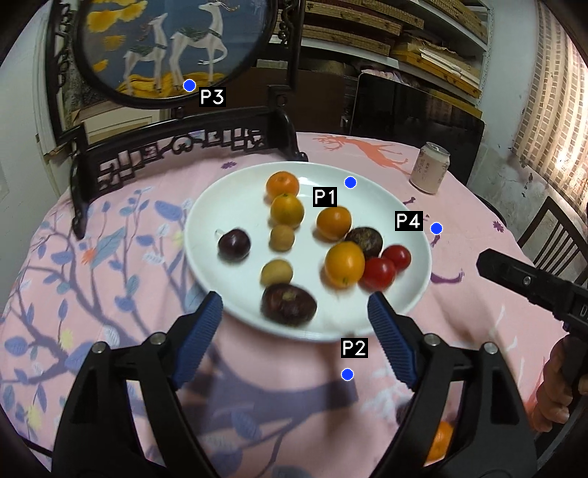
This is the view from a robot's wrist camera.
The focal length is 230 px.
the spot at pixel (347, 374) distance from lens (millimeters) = 146
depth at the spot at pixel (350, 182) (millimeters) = 310
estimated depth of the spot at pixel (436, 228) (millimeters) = 298
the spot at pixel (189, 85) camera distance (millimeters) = 249
